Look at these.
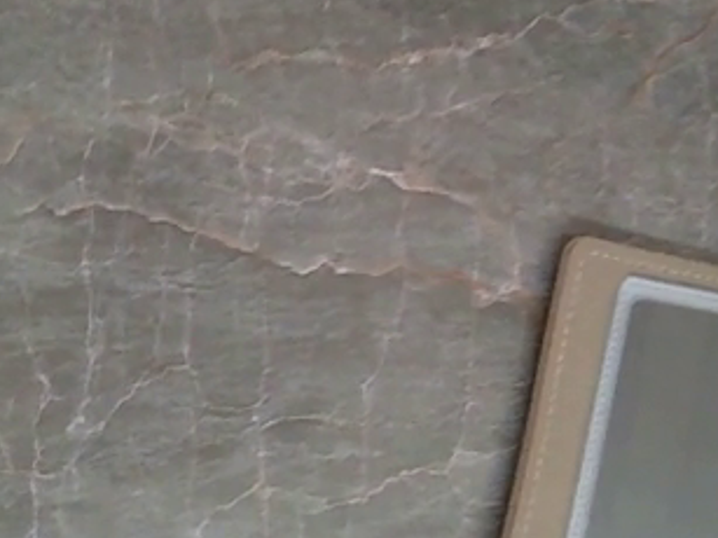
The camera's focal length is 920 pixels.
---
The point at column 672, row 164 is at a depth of 0.209 meters.
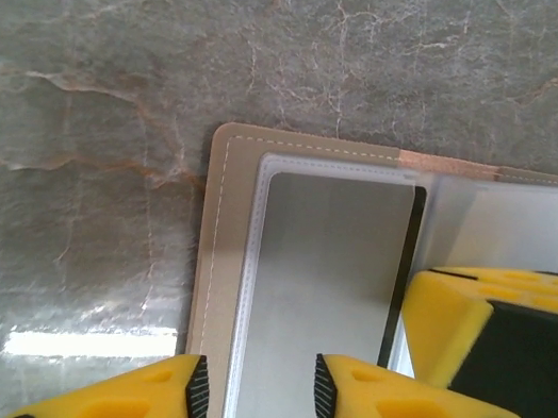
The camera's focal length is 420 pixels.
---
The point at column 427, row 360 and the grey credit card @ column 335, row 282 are 0.035 meters apart.
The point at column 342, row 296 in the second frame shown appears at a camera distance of 0.141 meters.
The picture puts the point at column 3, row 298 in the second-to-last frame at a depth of 0.177 meters.
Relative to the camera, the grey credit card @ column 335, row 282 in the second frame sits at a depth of 0.139 meters.
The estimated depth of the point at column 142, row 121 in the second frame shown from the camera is 0.103 meters.
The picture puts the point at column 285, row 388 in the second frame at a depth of 0.142 meters.
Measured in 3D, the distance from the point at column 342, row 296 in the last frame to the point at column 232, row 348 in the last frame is 0.040 meters.
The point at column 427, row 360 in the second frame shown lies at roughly 0.120 meters from the camera.
